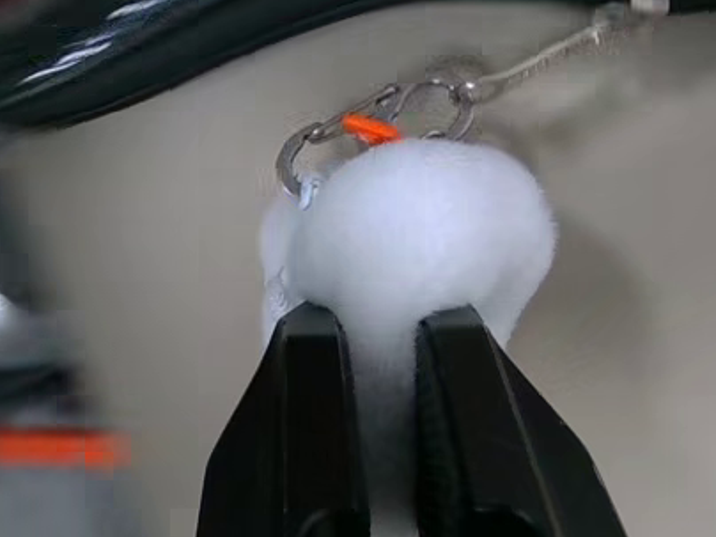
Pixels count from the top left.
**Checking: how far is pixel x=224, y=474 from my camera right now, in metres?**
0.067 metres

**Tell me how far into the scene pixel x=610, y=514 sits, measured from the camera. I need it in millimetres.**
66 millimetres

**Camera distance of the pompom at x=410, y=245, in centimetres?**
8.4 centimetres

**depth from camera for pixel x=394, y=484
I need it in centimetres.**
8.3 centimetres

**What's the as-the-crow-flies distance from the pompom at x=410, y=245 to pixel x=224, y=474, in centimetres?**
3.4 centimetres

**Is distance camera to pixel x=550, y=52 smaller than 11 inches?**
Yes

